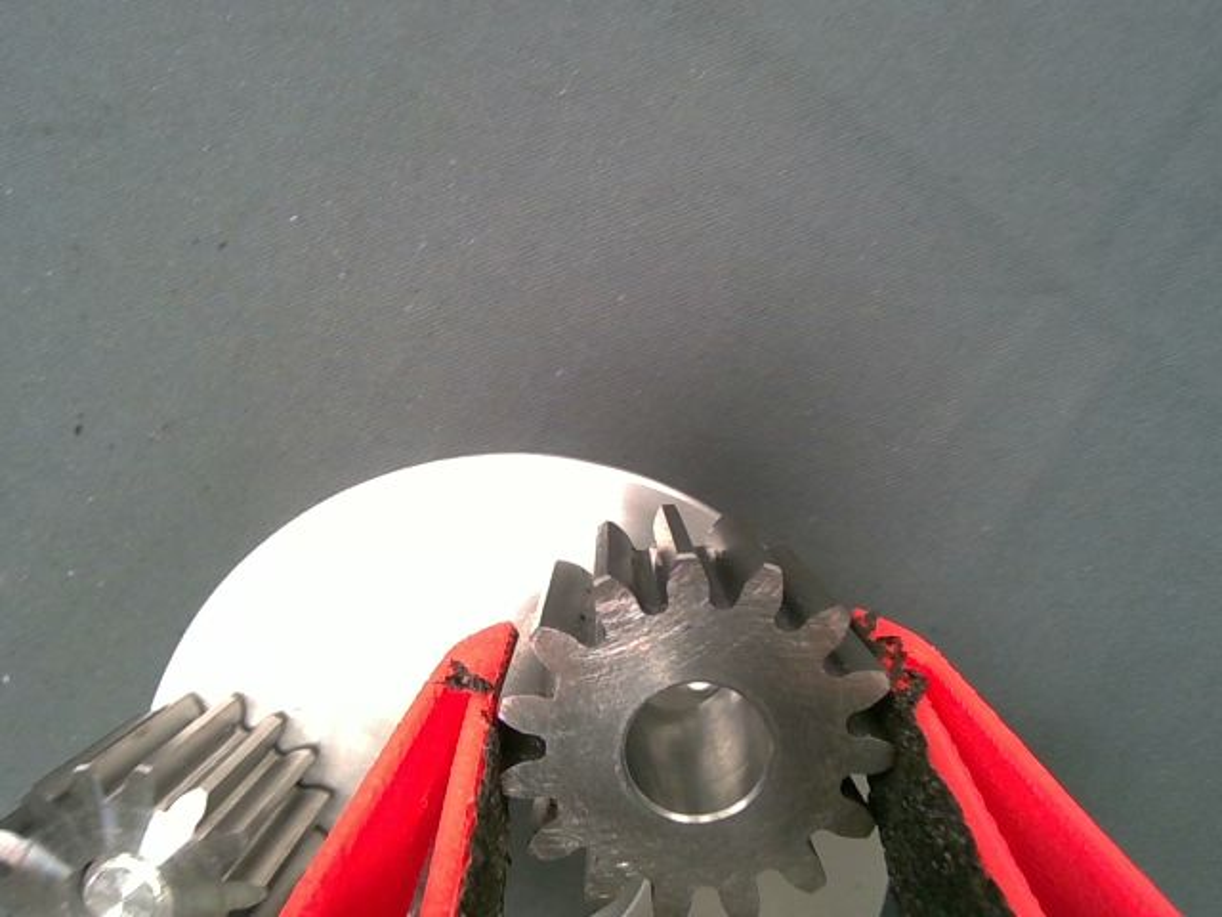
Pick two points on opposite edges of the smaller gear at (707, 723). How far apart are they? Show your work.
Actual span ≈ 3.6 cm
Opposite edges: (547, 678), (876, 772)
Apparent span = √((876 - 547)² + (772 - 678)²) = 342 px
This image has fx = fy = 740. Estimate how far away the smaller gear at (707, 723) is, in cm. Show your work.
Depth = focal length × actual span / apparent span = 740 × 3.6 / 342 = 7.8 cm
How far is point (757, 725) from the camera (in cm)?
7.8
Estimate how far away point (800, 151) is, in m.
0.13
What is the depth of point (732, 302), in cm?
12.9
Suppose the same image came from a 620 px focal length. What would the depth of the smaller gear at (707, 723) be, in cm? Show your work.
Depth = focal length × actual span / apparent span = 620 × 3.6 / 342 = 6.5 cm
